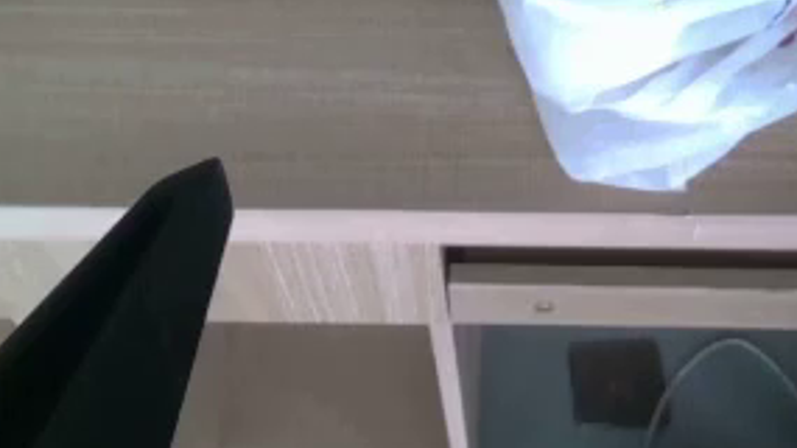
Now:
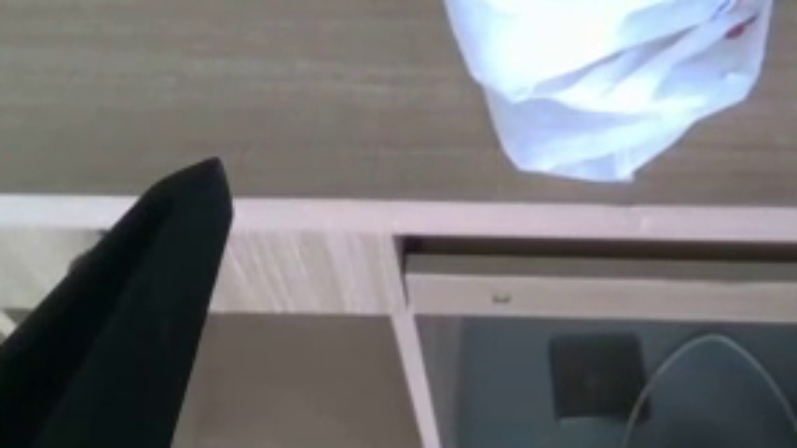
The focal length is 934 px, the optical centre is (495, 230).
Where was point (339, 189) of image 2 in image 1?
[391, 199]
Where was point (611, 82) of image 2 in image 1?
[670, 92]
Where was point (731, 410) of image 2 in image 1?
[751, 414]
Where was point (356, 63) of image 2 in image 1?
[402, 72]
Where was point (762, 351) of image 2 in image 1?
[782, 356]
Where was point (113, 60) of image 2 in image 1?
[157, 70]
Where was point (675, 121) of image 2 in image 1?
[732, 131]
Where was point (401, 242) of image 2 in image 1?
[447, 252]
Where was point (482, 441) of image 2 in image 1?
[502, 446]
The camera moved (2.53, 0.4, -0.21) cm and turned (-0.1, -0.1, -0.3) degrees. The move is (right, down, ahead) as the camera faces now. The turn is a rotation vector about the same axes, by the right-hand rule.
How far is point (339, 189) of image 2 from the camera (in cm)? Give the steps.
Match in image 1: (391, 199)
Lens distortion: small
Corrected for the turn = (391, 199) rotated by (0.1, 0.1, 0.3) degrees = (393, 197)
Parallax in x = 393 - 339 = 54 px
Pixels from centre = 393 - 495 = -102 px
Depth = (focal length × move right - pixels from centre × move ahead) / parallax = (934 × 2.53 - (-102) × (-0.21)) / 54 = (2363.02 - 21.42) / 54 = 2341.6 / 54 = 43.4 cm
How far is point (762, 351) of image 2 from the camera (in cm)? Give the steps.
Match in image 1: (782, 356)
Lens distortion: small
Corrected for the turn = (782, 356) rotated by (0.1, 0.1, 0.3) degrees = (783, 356)
Parallax in x = 783 - 762 = 21 px
Pixels from centre = 783 - 495 = 288 px
Depth = (focal length × move right - pixels from centre × move ahead) / parallax = (934 × 2.53 - 288 × (-0.21)) / 21 = (2363.02 - (-60.48)) / 21 = 2423.5 / 21 = 115.4 cm
